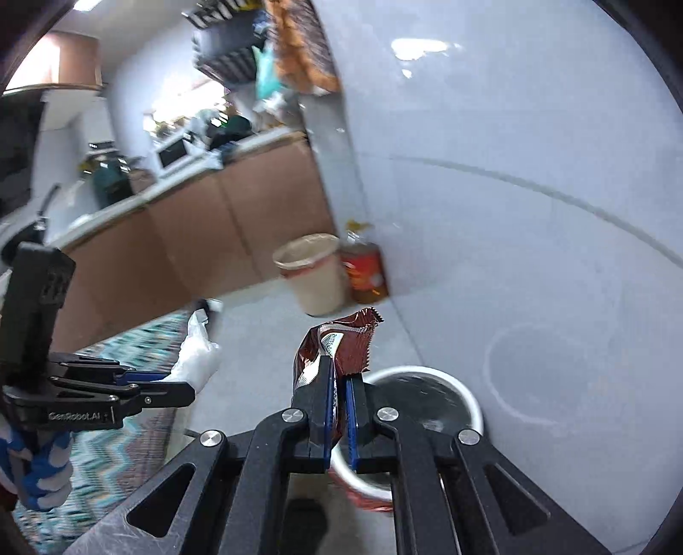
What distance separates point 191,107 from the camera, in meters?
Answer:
1.300 m
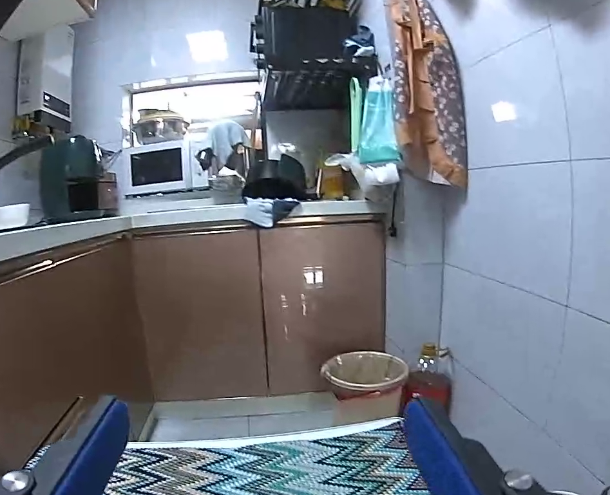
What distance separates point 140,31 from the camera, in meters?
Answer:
1.739 m
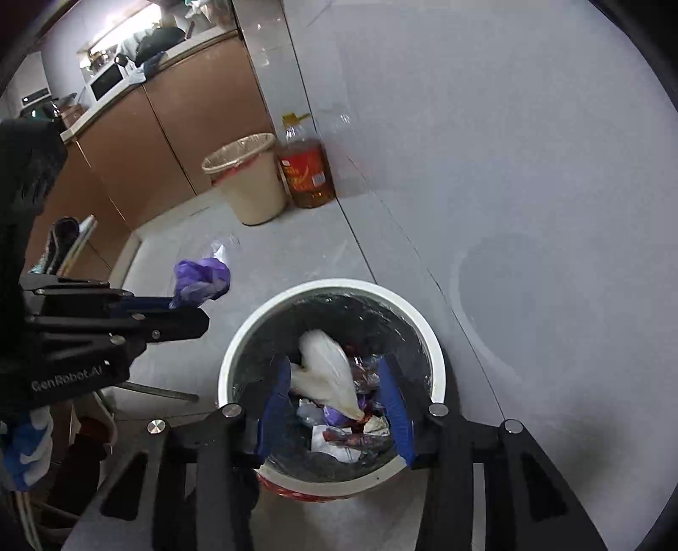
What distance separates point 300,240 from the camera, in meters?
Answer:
0.818 m
